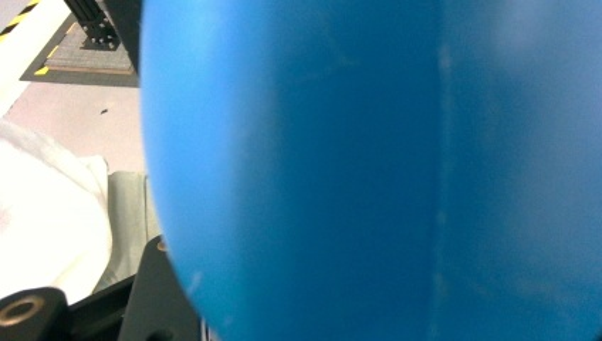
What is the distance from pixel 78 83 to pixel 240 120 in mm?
514

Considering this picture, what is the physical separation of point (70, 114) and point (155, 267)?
0.45m

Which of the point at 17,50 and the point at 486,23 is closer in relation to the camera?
the point at 486,23

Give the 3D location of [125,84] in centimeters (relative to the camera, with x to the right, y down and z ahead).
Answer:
(-24.9, -12.3, 43.8)

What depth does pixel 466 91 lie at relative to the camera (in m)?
0.04

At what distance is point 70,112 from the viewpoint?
0.41 metres

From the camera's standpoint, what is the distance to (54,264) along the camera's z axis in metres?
0.28

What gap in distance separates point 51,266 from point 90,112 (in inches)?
8.52

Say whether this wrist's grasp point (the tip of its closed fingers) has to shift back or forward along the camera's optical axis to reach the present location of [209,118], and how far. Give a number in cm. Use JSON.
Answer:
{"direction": "back", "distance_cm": 6.1}

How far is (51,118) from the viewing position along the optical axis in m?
0.41

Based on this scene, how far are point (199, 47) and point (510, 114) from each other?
46 mm

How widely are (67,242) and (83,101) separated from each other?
0.22 meters

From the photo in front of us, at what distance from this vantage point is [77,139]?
388mm

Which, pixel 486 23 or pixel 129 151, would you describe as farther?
pixel 129 151

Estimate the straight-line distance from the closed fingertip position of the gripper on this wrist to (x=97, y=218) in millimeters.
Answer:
284

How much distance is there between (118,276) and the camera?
29.9 centimetres

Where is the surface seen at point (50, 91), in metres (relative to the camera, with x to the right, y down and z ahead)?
(-0.356, -0.113, 0.437)

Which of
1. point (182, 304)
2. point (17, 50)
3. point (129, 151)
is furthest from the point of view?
point (17, 50)

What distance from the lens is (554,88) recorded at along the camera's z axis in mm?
41

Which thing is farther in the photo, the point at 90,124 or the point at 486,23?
the point at 90,124

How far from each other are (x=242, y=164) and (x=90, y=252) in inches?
12.60

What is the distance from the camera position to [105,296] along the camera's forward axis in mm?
71

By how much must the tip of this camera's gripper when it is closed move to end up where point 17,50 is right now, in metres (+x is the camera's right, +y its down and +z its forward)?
(-0.457, -0.200, 0.376)

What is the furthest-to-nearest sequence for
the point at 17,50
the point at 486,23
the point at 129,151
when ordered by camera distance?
the point at 17,50, the point at 129,151, the point at 486,23

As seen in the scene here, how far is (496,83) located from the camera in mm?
41

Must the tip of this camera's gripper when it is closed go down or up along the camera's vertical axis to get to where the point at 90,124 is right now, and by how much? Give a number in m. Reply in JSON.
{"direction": "up", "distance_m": 0.069}

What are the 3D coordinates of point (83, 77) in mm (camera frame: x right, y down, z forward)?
(-317, -137, 448)
